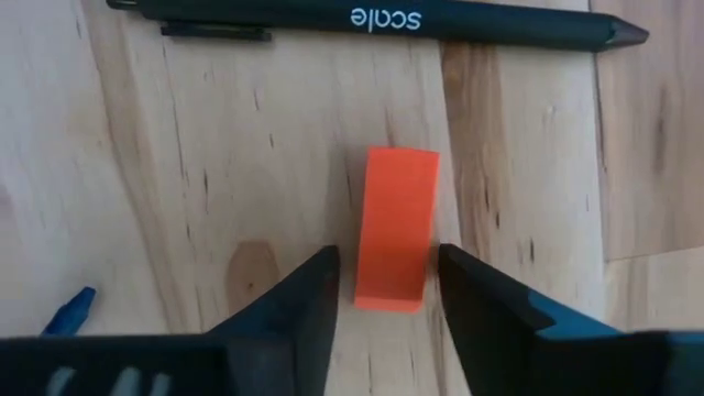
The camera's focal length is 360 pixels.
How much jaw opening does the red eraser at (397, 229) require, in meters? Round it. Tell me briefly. About 0.02 meters, judging by the image.
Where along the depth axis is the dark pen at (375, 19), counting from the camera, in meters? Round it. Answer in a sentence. It's 0.09 meters away.
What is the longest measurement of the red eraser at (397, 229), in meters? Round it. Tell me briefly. around 0.04 meters
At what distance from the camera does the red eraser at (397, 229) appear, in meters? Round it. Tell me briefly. Estimated at 0.09 meters.
